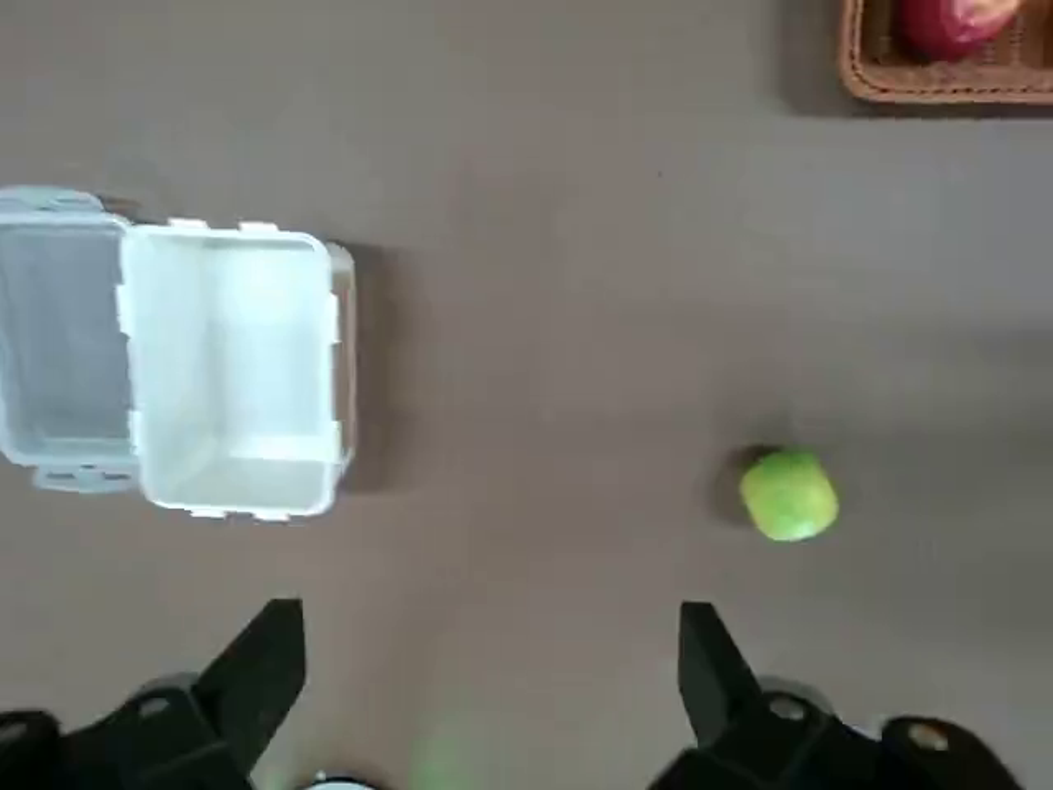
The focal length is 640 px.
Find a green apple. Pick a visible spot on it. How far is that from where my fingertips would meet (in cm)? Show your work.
Where the fingertips would meet: at (495, 611), depth ≈ 15.6 cm
Green apple: at (787, 492), depth ≈ 55.2 cm
Ahead = object depth − fingertip depth = 55.2 − 15.6 = 39.6 cm
Right of the fingertips ≈ 23.2 cm
Down from the fingertips ≈ 2.6 cm
Total distance = √(ahead² + right² + down²) = √(39.6² + 23.2² + 2.6²) = 46.0 cm
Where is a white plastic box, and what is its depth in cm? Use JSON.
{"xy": [232, 316], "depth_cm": 56.7}
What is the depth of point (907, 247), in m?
0.56
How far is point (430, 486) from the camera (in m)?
0.61
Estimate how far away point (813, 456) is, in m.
0.61
